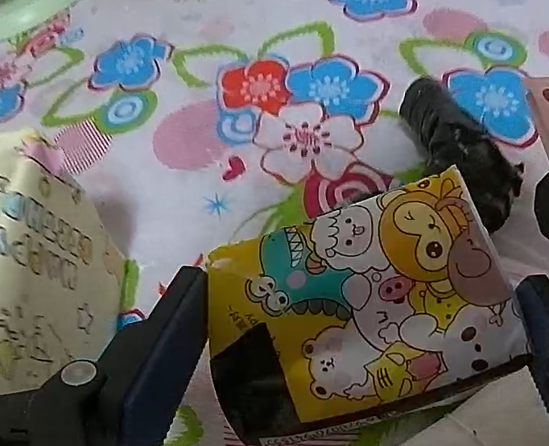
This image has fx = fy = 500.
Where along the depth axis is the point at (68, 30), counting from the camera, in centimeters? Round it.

Around 45 centimeters

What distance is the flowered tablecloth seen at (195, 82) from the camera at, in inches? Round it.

Around 14 inches

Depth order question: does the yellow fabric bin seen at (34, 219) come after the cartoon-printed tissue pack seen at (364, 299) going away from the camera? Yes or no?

Yes

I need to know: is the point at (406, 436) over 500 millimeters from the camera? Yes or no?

No

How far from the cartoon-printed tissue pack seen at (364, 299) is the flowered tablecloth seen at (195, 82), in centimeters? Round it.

Around 28 centimeters

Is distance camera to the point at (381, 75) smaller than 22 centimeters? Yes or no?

No

